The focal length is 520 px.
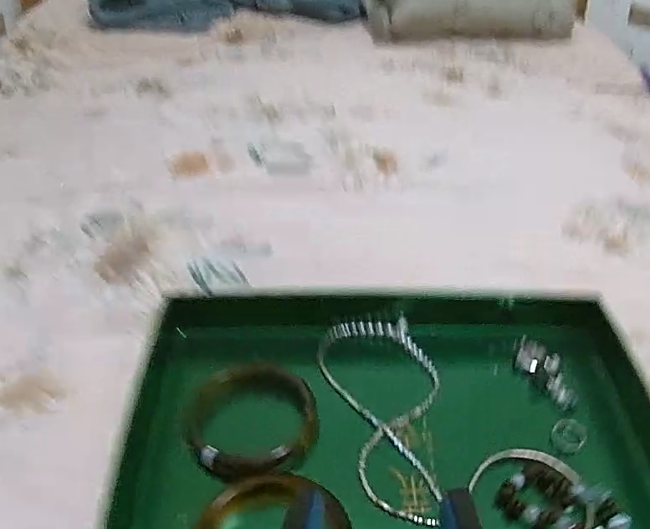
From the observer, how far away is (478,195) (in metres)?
0.510

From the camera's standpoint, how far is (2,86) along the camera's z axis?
3.259ft

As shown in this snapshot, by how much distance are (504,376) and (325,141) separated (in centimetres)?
39.8

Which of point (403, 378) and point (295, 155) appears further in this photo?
point (295, 155)

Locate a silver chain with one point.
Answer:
(381,423)

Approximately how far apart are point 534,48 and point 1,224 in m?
1.164

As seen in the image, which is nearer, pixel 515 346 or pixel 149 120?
pixel 515 346

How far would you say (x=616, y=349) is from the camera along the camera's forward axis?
0.296 m

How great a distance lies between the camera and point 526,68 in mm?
1043

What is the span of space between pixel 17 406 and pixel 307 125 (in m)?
0.494

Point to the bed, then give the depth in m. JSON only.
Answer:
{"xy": [55, 272], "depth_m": 0.413}

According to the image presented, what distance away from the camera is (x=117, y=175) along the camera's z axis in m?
0.567

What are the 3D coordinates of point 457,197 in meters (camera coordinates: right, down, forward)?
(0.130, -0.070, 0.502)

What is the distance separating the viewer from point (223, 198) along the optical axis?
1.650 ft

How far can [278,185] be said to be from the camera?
521 mm

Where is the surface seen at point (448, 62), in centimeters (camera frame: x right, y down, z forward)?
(24.5, -43.5, 100.7)

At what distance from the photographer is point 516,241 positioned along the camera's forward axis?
1.436ft

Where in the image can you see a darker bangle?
[252,420]

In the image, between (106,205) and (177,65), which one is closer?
(106,205)

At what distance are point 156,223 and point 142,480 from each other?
27.6cm
